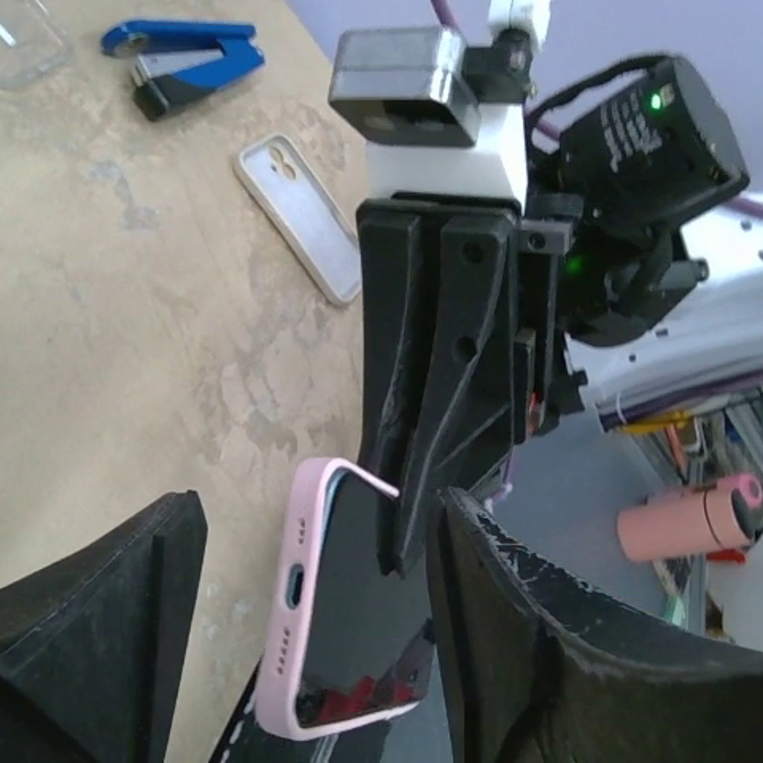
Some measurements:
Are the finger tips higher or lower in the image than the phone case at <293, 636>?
higher

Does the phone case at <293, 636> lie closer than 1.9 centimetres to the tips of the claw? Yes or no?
no

